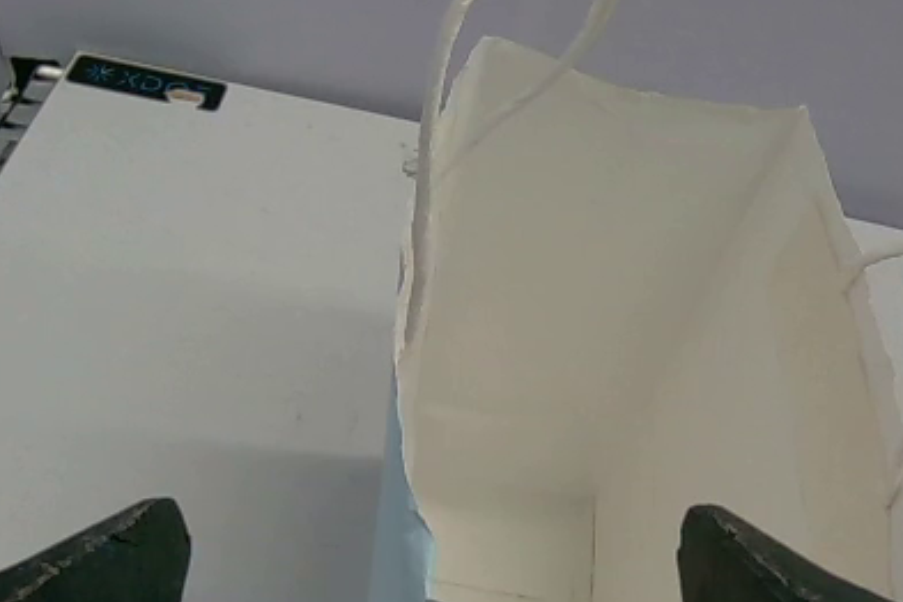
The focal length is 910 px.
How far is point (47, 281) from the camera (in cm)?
54.6
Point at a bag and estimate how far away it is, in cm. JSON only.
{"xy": [639, 338], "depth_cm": 39.2}
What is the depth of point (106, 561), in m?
0.12
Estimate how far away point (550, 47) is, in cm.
61.7
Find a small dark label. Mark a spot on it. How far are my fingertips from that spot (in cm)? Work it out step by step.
Where the fingertips would meet: pixel (427, 523), depth ≈ 14.9 cm
Small dark label: pixel (143, 81), depth ≈ 66.5 cm
Forward = object depth - fingertip depth = 66.5 - 14.9 = 51.6 cm
Right of the fingertips ≈ -22.9 cm
Down from the fingertips ≈ -26.9 cm
Distance = sqrt(forward^2 + right^2 + down^2) = sqrt(51.6^2 + (-22.9)^2 + (-26.9)^2) = 62.5 cm
